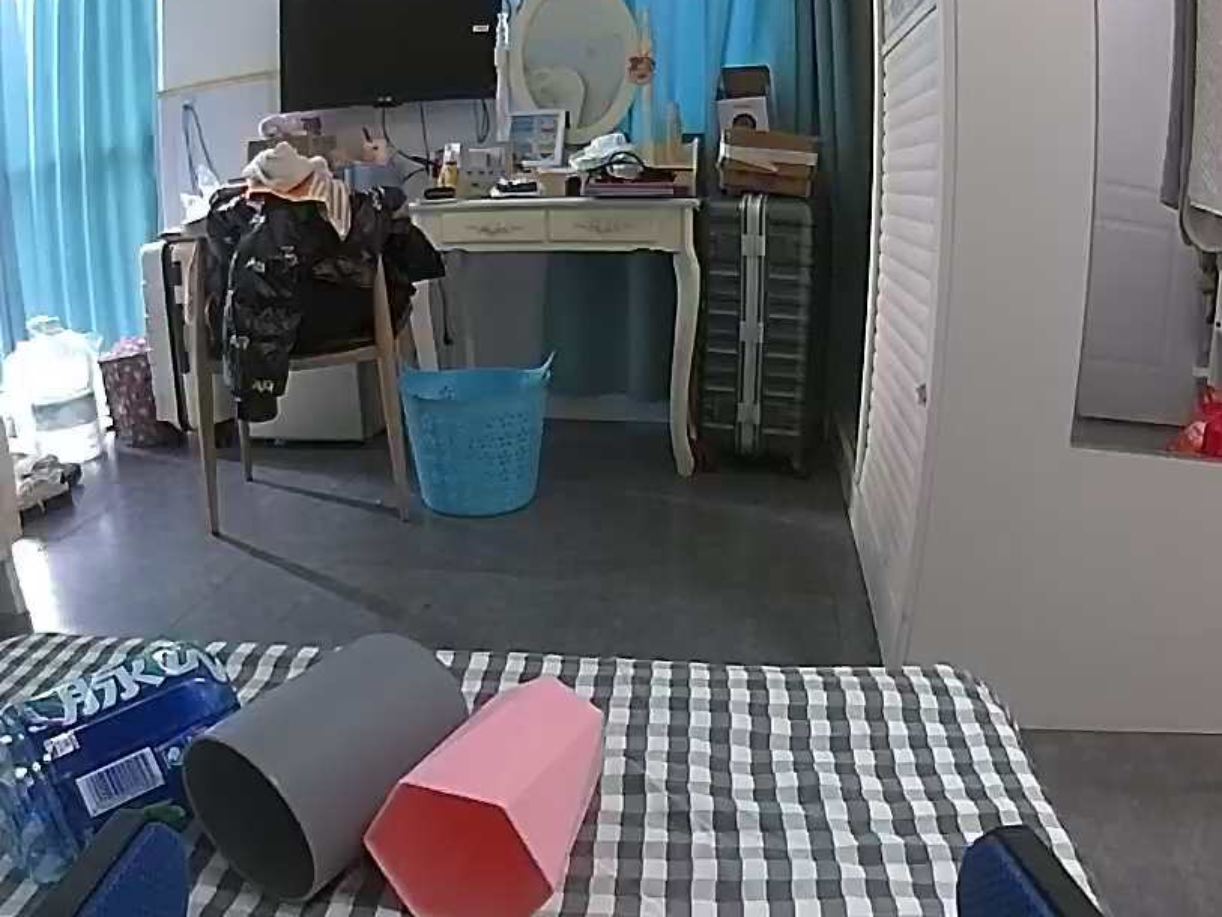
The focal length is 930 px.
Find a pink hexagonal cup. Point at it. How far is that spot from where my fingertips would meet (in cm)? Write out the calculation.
Where the fingertips would meet: at (585, 813), depth ≈ 12.9 cm
Pink hexagonal cup: at (472, 838), depth ≈ 29.1 cm
Ahead = object depth - fingertip depth = 29.1 - 12.9 = 16.2 cm
Right of the fingertips ≈ -3.5 cm
Down from the fingertips ≈ 5.4 cm
Total distance = √(ahead² + right² + down²) = √(16.2² + (-3.5)² + 5.4²) = 17.4 cm
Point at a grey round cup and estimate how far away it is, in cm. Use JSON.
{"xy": [289, 777], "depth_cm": 29.8}
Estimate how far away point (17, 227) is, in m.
3.08
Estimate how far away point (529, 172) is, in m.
2.35
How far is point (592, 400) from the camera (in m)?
2.78
